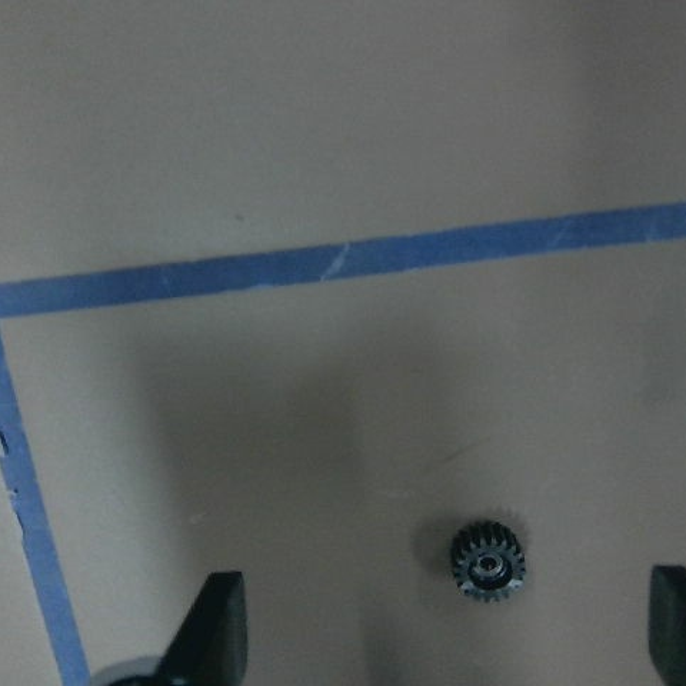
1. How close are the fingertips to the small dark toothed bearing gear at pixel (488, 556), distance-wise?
0.042 meters
